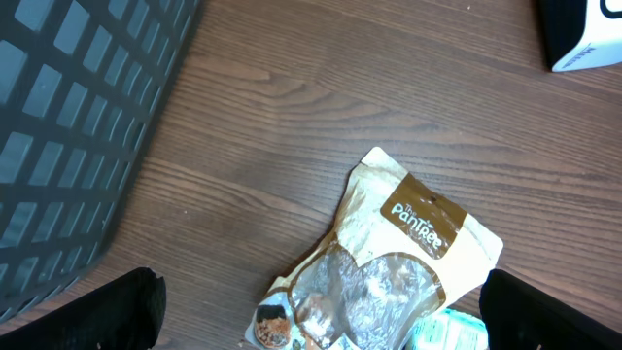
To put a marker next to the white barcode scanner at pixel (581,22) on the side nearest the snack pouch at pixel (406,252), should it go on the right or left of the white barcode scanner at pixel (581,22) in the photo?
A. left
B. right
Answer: A
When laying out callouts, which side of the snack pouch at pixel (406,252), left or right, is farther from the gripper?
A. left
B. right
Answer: B
